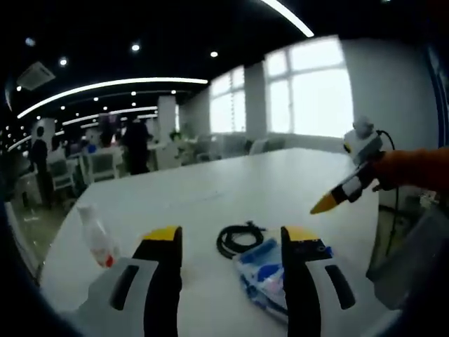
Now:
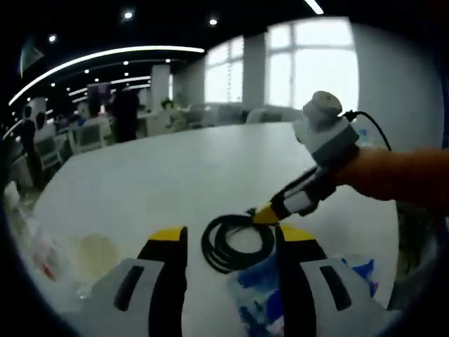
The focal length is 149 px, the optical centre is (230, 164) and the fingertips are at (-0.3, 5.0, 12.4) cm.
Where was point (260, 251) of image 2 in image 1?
[255, 243]
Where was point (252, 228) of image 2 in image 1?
[250, 233]
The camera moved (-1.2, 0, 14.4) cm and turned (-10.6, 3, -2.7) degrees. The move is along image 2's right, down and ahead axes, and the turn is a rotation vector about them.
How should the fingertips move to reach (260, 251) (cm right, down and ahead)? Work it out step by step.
Match in image 1: (255, 243)
Lens distortion: noticeable, but triangulation still works here
Corrected for the turn = (255, 243) rotated by (10.6, -3, 2.7) degrees = (243, 211)
Shift in y = 211 - 251 = -40 px
Pixels from centre = 211 - 164 = 47 px
Depth = (focal length × move down - pixels from centre × move ahead) / shift = (149 × 0 - 47 × 14.4) / (-40) = (0 - 676.8) / (-40) = -676.8 / (-40) = 16.9 cm
Right of the camera ≈ 4.0 cm
Down from the camera ≈ 11.4 cm
From the fingertips = (right, down, depth) - fingertips = (4.0, 11.4, 16.9) - (-0.3, 5.0, 12.4) = (4.3, 6.4, 4.5) cm
Would closing now pinch that exact spot? no
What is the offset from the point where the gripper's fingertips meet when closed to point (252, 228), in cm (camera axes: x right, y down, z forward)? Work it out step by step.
Match in image 1: (250, 233)
Lens distortion: too large to triangulate
Estimated depth ≈ 23.8 cm
Right of the camera ≈ 3.8 cm
Down from the camera ≈ 11.0 cm
From the fingertips = (right, down, depth) - fingertips = (3.8, 11.0, 23.8) - (-0.3, 5.0, 12.4) = (4.1, 6.0, 11.4) cm
Would closing now pinch that exact spot? no
